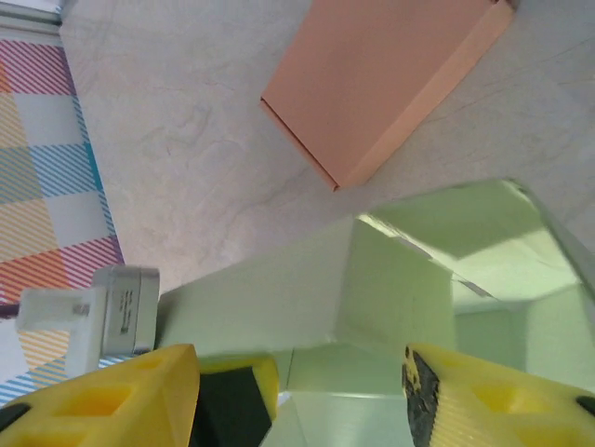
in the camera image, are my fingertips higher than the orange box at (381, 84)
No.
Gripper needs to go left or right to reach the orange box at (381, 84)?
Right, that's it.
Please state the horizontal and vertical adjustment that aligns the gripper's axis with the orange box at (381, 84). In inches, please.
It's 2.1 in to the right and 2.0 in up in the gripper's frame.
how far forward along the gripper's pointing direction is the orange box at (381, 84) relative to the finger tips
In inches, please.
Roughly 7.2 in ahead of the tips.
